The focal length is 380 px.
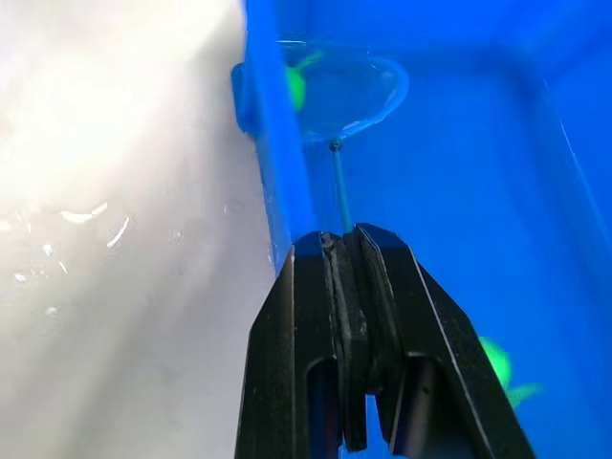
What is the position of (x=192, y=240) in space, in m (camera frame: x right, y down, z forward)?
(-0.059, 0.007, 0.195)

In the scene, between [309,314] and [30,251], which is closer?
[309,314]

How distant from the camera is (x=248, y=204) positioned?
8.06 inches

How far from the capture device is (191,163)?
20.8cm

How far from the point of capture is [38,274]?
174 millimetres

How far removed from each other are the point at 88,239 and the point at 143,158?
5.2 cm

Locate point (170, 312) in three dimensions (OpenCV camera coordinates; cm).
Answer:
(-6.5, 4.1, 17.9)

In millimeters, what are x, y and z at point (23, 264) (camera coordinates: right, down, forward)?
(-133, 18, 174)

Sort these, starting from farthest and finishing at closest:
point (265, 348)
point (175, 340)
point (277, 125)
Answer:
point (175, 340), point (277, 125), point (265, 348)

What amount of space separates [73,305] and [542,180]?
26.4cm

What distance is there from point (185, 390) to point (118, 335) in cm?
4.0

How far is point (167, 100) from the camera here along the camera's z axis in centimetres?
21.7

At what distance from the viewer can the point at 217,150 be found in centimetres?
21.3

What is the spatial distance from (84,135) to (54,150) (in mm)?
17

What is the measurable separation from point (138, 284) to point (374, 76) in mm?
159

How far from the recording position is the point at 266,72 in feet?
0.399

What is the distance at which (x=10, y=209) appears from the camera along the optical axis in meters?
0.179

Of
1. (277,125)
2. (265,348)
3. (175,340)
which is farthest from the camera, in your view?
(175,340)

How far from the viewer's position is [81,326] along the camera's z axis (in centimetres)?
16.9

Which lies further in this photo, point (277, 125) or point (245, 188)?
point (245, 188)

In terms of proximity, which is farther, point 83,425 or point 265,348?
point 83,425

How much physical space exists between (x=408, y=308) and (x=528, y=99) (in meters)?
0.235

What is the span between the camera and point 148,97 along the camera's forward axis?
215mm
